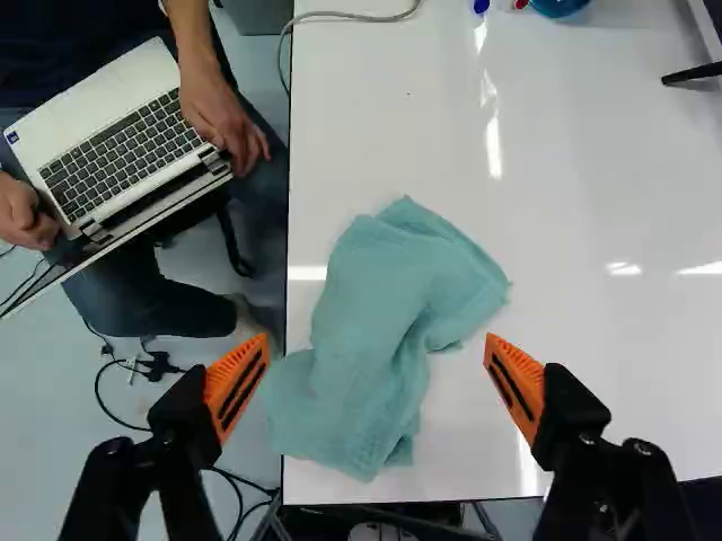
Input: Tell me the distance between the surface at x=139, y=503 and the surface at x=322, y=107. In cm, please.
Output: ~35.3 cm
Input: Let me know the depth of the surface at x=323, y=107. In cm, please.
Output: ~30.7 cm
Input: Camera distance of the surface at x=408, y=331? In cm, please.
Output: ~22.5 cm
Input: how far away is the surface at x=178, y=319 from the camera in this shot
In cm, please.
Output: ~60.5 cm
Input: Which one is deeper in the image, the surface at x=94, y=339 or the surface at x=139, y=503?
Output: the surface at x=94, y=339
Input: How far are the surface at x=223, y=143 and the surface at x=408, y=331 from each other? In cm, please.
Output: ~38.4 cm
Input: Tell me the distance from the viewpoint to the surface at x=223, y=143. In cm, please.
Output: ~39.1 cm
